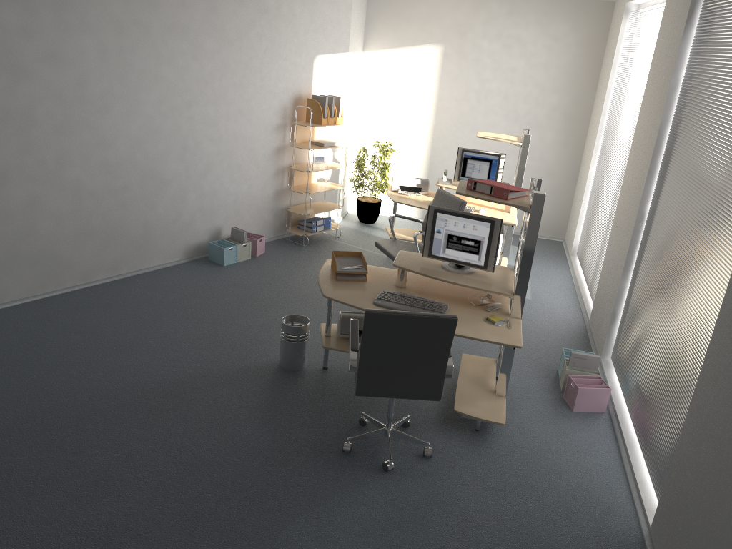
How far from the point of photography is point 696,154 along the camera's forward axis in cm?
385

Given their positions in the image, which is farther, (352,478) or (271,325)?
(271,325)

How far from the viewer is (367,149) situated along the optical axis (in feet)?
26.7

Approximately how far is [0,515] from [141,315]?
7.70 feet

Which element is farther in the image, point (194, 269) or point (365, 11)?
point (365, 11)

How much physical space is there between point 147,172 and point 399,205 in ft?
12.8

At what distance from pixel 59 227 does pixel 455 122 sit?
16.6 feet

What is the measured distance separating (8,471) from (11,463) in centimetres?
7

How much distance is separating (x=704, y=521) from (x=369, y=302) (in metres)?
2.20

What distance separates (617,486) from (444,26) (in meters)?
6.10

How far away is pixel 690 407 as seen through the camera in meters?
3.10

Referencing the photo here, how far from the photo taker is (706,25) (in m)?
4.08

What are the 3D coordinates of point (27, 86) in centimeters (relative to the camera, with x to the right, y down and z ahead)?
(-260, -144, 488)

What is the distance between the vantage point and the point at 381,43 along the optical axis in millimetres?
8221

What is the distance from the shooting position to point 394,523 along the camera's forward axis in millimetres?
3316

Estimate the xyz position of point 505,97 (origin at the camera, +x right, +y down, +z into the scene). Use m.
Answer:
(1.79, -2.27, 8.12)

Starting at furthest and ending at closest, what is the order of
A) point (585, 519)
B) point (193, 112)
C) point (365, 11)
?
point (365, 11) > point (193, 112) > point (585, 519)

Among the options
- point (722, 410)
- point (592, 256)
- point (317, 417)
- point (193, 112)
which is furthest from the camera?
point (592, 256)

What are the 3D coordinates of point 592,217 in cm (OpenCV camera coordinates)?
(253, -64, 709)

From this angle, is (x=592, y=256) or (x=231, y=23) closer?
(x=231, y=23)

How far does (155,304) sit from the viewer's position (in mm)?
5537

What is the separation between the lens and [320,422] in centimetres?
411

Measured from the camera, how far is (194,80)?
602 cm
